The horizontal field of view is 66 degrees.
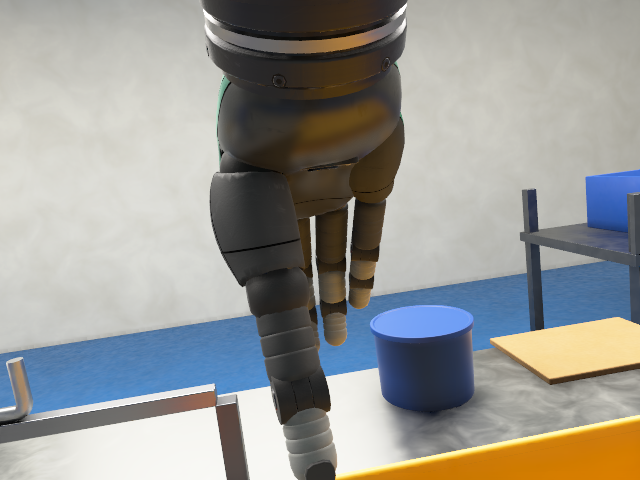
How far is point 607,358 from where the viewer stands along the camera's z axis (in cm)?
81.4

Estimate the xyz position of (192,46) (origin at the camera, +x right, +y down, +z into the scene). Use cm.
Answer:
(-109.0, -165.5, 418.1)

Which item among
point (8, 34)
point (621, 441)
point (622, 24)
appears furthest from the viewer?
point (622, 24)

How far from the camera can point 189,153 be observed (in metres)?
4.28

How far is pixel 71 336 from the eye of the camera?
433.7cm

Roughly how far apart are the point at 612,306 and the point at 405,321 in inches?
137.09

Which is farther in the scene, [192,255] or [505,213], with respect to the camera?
[505,213]

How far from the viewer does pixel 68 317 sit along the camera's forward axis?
4313mm

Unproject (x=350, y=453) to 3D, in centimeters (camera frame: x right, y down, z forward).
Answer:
(4.1, 28.5, 65.2)

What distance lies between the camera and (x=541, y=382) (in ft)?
2.57

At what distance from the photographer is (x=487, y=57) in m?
4.54

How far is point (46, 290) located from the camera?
4.26 meters

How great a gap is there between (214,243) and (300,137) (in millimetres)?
4363

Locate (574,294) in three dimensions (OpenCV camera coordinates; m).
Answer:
(2.082, 0.446, 3.999)

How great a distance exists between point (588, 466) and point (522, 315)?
11.579 feet

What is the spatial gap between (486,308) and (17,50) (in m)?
4.35

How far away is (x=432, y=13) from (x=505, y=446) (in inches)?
184.71

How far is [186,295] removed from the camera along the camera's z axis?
14.535 feet

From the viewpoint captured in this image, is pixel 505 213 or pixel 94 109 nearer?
pixel 94 109

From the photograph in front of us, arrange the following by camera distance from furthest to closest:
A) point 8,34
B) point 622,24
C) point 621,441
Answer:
point 622,24, point 8,34, point 621,441

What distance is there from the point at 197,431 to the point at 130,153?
12.764ft

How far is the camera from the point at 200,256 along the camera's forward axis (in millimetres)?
4405
